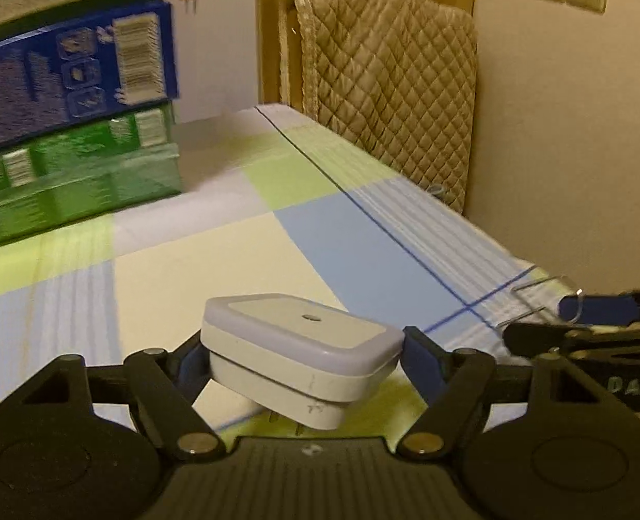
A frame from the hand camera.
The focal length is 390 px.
Seen from the camera, the spot at pixel (239, 241) lies at a depth of 309 millimeters.
Seen from the camera, the spot at pixel (142, 31) lies at a depth of 250 millimeters.
Seen from the camera, the spot at pixel (626, 125) lies at a depth of 499 millimeters.
Seen from the camera, the spot at pixel (341, 263) lies at a depth of 290 millimeters.
